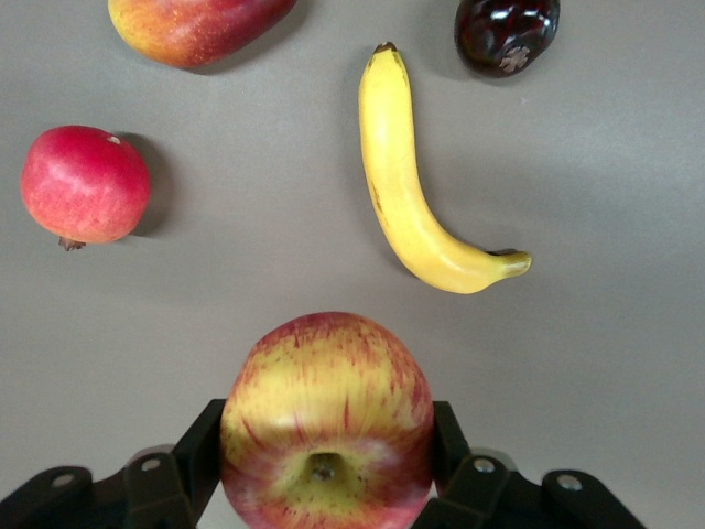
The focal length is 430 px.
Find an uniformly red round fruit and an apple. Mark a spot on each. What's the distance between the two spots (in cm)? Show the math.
Uniformly red round fruit: pixel (84, 184), depth ≈ 26.5 cm
Apple: pixel (325, 387), depth ≈ 12.3 cm
Difference across the image ≈ 18.3 cm
Depth difference = 26.5 - 12.3 = 14.2 cm
Straight-line distance = √(difference across the image² + depth difference²) = √(18.3² + 14.2²) = 23.2 cm
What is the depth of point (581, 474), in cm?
10.3
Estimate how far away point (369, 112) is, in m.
0.280
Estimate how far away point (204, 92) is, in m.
0.311
